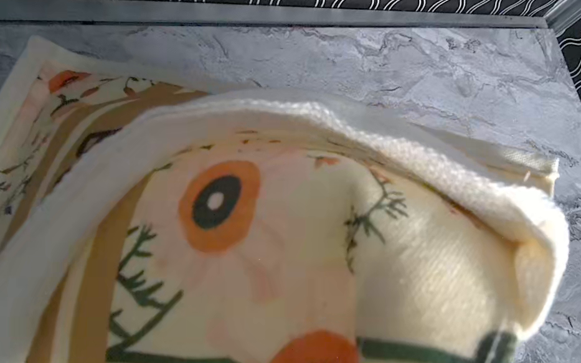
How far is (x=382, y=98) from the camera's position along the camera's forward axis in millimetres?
496

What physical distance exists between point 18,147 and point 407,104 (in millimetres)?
367

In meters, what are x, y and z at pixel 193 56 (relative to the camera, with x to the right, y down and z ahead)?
(-0.083, -0.108, 0.441)

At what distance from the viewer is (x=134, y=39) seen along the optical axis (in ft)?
1.413

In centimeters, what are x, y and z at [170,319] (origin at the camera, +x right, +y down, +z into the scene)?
(-3.0, 3.5, 12.1)

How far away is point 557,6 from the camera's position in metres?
0.688

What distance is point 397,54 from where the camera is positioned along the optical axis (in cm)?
52.6

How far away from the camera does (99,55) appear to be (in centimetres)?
41.5

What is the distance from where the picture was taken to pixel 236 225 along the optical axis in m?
0.125

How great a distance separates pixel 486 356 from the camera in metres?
0.072

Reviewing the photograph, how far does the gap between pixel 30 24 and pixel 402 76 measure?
14.06 inches

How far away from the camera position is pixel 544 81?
24.42 inches

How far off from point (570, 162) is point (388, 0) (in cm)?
36.0

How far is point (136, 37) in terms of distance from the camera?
1.415 feet

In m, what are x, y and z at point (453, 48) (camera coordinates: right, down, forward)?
(0.229, -0.177, 0.564)

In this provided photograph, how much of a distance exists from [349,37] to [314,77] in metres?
0.082
